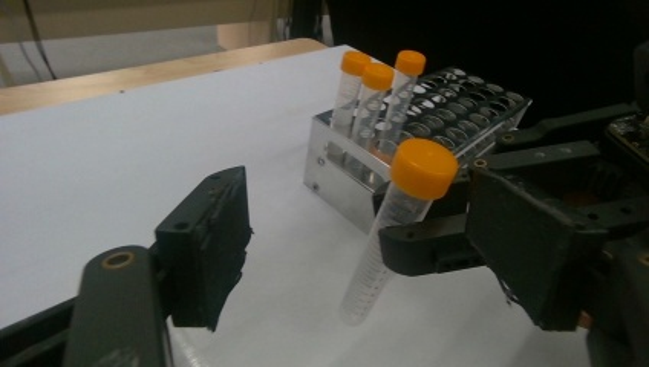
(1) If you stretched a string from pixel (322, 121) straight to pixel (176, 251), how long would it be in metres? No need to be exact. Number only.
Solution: 0.21
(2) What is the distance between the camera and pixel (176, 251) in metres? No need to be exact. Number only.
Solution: 0.07
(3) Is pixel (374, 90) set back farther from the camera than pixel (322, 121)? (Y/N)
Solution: N
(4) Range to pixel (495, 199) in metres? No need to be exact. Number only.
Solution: 0.08
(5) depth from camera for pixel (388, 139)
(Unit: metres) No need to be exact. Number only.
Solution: 0.26
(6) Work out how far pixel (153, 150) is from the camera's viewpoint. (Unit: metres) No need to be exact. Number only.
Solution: 0.32
